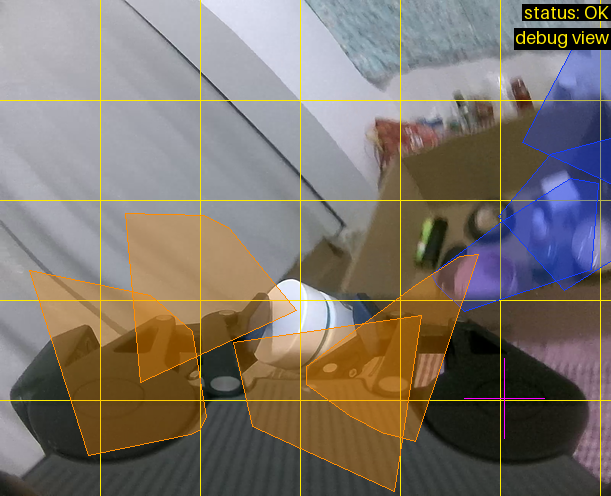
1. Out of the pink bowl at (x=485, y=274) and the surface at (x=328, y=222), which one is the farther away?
The surface at (x=328, y=222).
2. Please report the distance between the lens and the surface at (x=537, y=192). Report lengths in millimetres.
280 mm.
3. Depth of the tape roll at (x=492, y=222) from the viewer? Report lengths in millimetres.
313 mm.
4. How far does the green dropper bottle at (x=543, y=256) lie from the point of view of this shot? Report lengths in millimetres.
180 mm.
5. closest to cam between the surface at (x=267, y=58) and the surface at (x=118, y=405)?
The surface at (x=118, y=405).
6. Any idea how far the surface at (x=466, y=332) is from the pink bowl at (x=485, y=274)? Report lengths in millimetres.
258 mm.
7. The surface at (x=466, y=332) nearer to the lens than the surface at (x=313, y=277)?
Yep.
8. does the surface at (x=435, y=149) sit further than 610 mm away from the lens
Nope.
